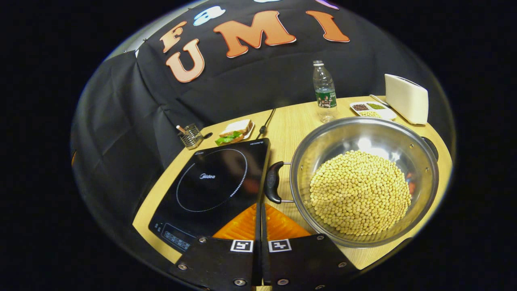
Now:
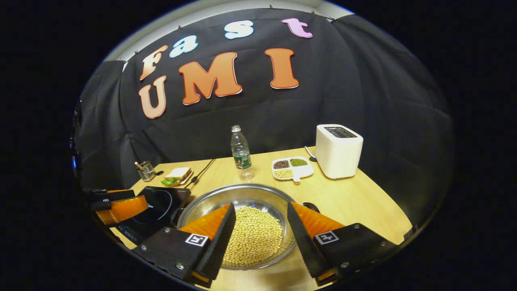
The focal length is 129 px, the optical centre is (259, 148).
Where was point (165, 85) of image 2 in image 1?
[200, 46]
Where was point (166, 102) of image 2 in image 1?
[205, 60]
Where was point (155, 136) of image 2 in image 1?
[194, 99]
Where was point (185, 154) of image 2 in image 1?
[234, 112]
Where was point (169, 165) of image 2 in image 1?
[217, 126]
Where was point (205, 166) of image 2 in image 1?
[268, 115]
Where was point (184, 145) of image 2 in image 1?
[234, 101]
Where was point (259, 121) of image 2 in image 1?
hidden
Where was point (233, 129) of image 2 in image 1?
[315, 63]
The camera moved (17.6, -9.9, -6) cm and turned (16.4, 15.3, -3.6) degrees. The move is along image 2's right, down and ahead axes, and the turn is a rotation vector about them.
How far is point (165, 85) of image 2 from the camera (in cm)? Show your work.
In image 1: (200, 46)
Lens distortion: too large to triangulate
Estimated depth ≈ 59.5 cm
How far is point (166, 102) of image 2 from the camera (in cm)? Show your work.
In image 1: (205, 60)
Lens distortion: too large to triangulate
Estimated depth ≈ 64.5 cm
